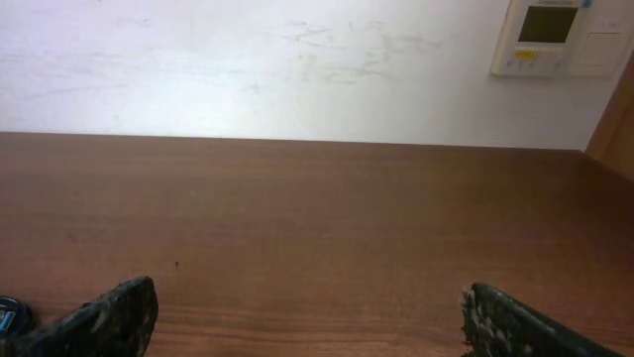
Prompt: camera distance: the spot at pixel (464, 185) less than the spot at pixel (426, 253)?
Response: no

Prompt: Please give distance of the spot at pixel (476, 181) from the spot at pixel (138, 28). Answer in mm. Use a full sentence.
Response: distance from the spot at pixel (476, 181) to the spot at pixel (138, 28) is roughly 609 millimetres

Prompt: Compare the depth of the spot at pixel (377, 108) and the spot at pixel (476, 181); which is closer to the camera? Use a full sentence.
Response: Of the spot at pixel (377, 108) and the spot at pixel (476, 181), nearest the camera position is the spot at pixel (476, 181).

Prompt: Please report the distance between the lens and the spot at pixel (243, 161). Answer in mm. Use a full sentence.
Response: From the look of it, the spot at pixel (243, 161) is 543 millimetres from the camera.

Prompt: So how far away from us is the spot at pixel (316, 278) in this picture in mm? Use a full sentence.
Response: The spot at pixel (316, 278) lies at roughly 323 millimetres from the camera.

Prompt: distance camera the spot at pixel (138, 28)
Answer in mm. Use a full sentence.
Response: Looking through the camera, the spot at pixel (138, 28) is about 529 millimetres away.

